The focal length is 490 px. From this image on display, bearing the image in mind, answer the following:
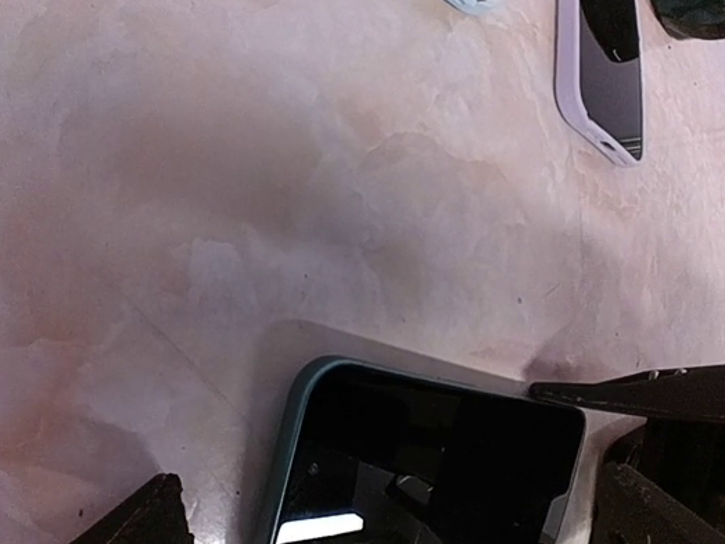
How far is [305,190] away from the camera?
123 millimetres

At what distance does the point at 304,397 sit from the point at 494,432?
0.250ft

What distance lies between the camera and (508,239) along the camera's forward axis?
17.0 centimetres

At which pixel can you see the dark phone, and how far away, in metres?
[426, 475], 0.141 metres

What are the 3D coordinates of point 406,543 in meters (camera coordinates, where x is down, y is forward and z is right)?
(0.085, 0.137, 0.013)

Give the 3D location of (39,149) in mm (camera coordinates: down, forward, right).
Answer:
(-25, 85, -68)

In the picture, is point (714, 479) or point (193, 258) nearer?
point (193, 258)

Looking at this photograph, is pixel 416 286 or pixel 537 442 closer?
pixel 416 286

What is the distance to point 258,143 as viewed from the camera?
0.115m

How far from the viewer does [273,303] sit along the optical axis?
0.386 ft

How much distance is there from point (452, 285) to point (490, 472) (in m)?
0.068

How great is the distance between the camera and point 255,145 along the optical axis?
11.4cm

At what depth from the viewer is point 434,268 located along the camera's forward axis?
0.149 metres

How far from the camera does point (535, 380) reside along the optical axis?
181 mm

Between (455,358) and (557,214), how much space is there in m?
0.081

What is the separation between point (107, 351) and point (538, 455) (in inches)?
6.16

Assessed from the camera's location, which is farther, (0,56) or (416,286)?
(416,286)

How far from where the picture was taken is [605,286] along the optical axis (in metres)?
0.216
